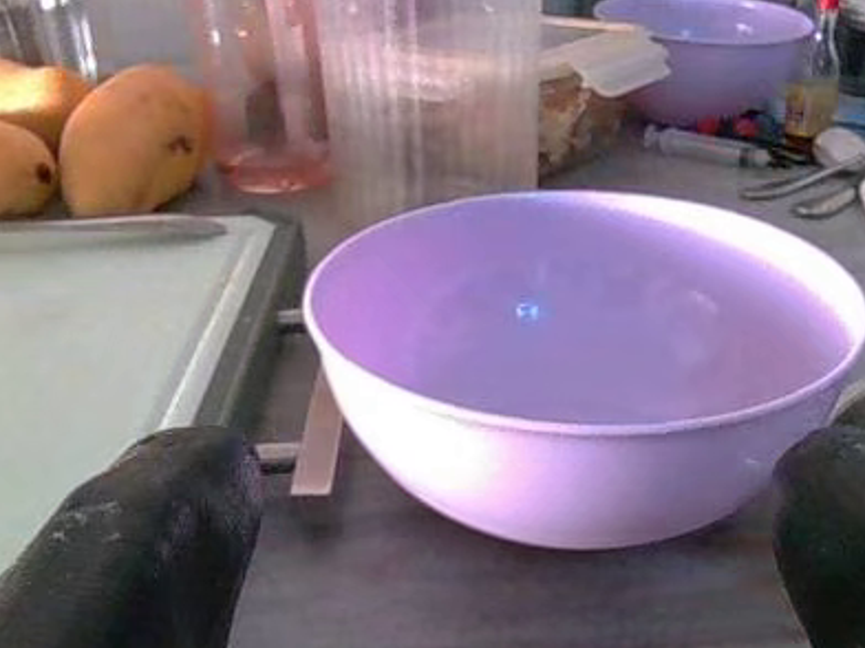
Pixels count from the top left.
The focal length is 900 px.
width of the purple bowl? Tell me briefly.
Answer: roughly 11.3 cm
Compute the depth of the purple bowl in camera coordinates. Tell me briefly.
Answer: I'd say 26.8 cm.
